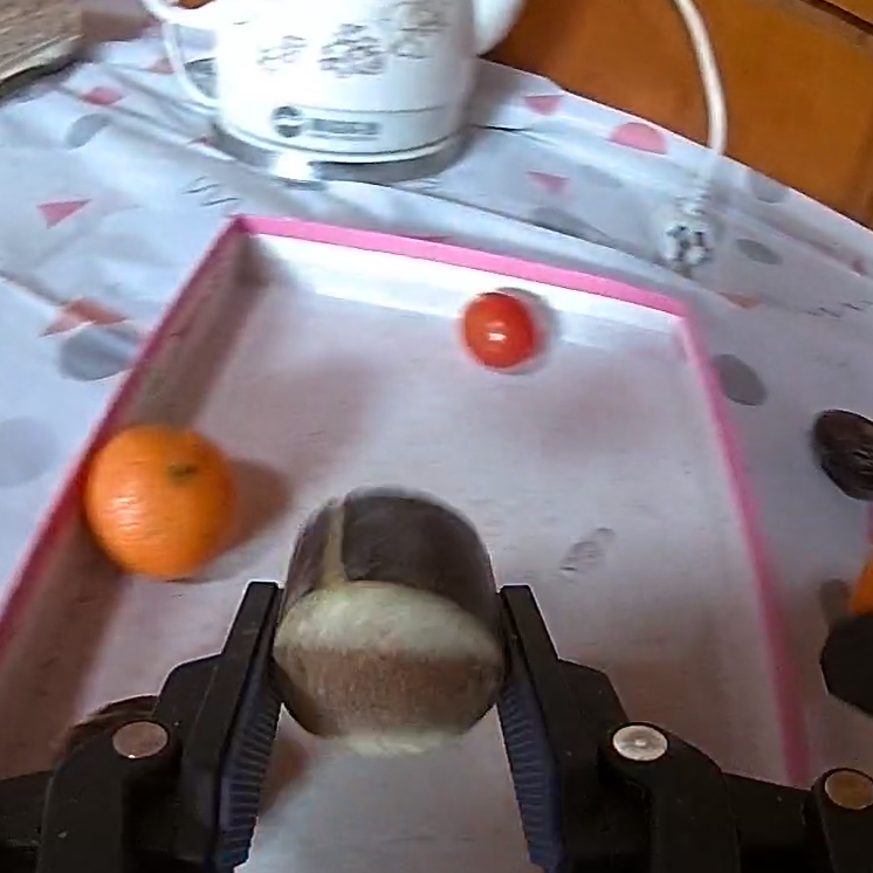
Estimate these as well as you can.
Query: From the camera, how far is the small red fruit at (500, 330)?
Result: about 25 centimeters
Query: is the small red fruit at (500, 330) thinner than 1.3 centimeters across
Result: no
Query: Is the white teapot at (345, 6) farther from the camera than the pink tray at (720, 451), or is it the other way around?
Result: the white teapot
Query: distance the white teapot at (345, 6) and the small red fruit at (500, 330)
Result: about 18 centimeters
